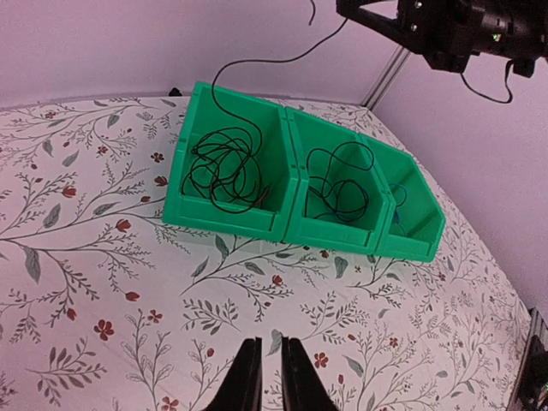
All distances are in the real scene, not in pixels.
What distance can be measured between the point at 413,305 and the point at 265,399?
0.239 m

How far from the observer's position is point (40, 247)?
0.209 m

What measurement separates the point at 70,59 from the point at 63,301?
336 mm

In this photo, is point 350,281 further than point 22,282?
Yes

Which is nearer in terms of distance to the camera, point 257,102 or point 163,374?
point 163,374

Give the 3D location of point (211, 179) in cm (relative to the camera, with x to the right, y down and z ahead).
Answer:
(-7.2, -2.7, 34.6)

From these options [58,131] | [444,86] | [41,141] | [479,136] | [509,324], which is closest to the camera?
[41,141]

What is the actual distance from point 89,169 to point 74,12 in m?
0.223

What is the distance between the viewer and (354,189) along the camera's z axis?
1.237ft

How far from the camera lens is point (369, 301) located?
1.053 feet

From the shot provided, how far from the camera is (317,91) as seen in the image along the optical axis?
0.668 m

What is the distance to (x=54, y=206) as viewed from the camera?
0.239 metres

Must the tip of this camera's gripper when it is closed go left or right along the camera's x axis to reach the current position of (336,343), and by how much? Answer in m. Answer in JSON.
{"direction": "right", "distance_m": 0.066}

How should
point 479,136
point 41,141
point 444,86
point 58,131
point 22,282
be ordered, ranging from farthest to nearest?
point 444,86 → point 479,136 → point 58,131 → point 41,141 → point 22,282

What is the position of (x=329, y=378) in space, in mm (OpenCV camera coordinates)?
(55, 170, 241)

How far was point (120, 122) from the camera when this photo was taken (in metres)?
0.350

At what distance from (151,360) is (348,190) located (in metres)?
0.311

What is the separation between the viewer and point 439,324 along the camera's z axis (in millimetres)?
338

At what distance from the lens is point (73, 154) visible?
0.944 feet

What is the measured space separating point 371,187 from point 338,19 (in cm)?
39.1

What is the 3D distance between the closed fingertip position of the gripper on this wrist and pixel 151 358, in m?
0.159

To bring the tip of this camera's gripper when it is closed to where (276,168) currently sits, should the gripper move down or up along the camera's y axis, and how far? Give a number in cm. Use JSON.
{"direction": "up", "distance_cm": 8.9}

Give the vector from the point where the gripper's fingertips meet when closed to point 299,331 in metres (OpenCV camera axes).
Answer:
(0.027, 0.075, 0.171)

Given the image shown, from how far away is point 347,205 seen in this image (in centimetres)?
38.4

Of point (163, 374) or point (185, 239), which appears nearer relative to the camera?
point (163, 374)

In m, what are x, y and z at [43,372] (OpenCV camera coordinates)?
(-0.174, 0.130, 0.149)

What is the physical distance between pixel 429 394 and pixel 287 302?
0.214 metres
